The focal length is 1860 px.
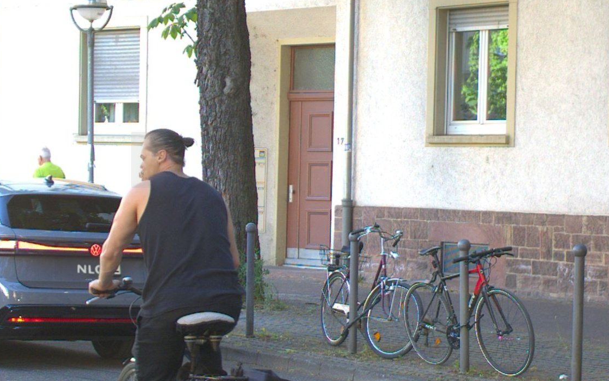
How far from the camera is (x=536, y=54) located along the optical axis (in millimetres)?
21436

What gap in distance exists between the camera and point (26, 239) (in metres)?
14.6

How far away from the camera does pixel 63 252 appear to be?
48.1 feet

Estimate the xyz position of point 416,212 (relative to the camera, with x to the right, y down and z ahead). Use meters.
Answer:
(1.38, 0.27, 23.04)

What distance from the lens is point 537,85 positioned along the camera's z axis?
2143 centimetres

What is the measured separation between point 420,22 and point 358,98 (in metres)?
1.39

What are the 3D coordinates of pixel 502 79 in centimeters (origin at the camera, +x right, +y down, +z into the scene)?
(235, -131, 2223)

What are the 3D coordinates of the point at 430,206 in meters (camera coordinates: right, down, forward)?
(1.54, 0.20, 22.83)

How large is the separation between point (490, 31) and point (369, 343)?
753cm

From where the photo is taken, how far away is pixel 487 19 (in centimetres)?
2235

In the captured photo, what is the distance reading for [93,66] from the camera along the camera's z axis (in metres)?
27.4

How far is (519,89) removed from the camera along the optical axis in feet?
85.8

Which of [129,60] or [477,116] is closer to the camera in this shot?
[477,116]

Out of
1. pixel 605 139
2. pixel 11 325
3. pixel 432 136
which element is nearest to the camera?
pixel 11 325

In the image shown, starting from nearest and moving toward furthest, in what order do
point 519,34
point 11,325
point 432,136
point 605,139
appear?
point 11,325
point 605,139
point 432,136
point 519,34

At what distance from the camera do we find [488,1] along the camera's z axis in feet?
72.4

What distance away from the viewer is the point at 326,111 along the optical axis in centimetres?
2532

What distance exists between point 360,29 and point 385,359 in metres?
8.95

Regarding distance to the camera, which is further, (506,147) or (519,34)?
(519,34)

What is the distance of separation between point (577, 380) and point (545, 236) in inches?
288

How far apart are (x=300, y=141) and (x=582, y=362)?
431 inches

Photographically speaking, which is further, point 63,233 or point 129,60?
point 129,60

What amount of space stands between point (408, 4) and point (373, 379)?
9288 millimetres
